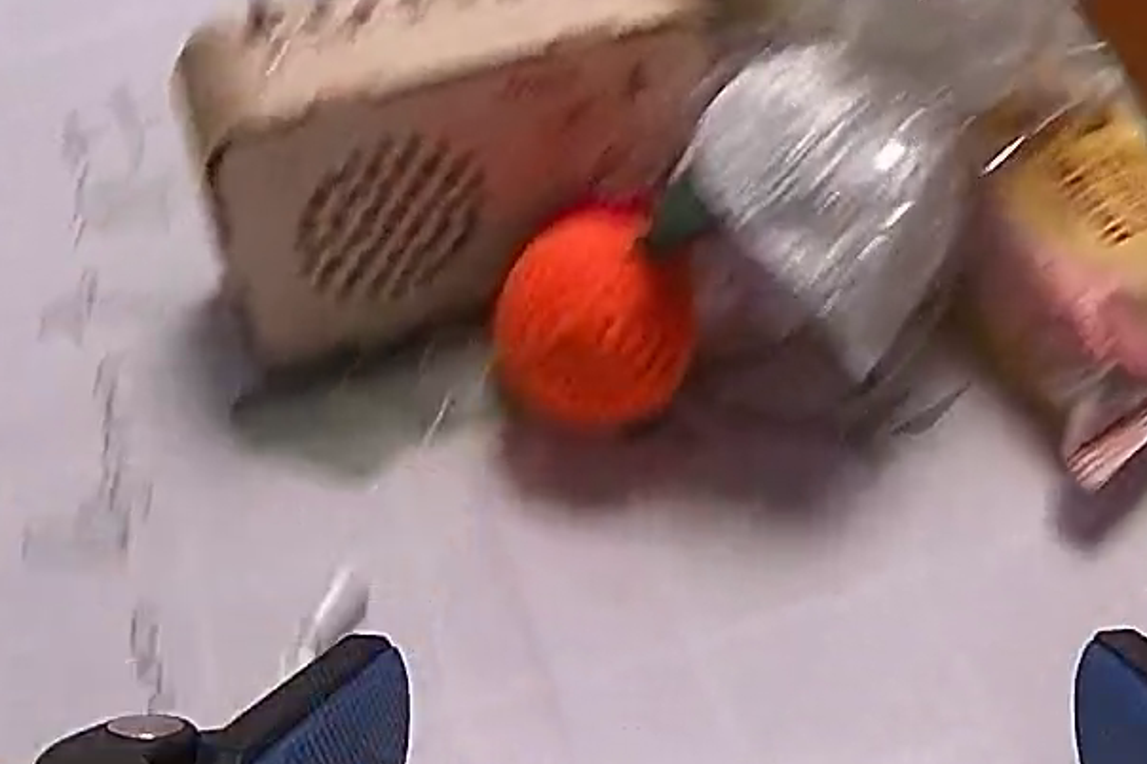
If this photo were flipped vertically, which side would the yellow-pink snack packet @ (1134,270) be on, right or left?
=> right
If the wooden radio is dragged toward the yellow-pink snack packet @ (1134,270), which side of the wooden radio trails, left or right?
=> left
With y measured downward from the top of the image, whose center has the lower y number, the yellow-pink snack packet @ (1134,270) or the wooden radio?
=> the wooden radio
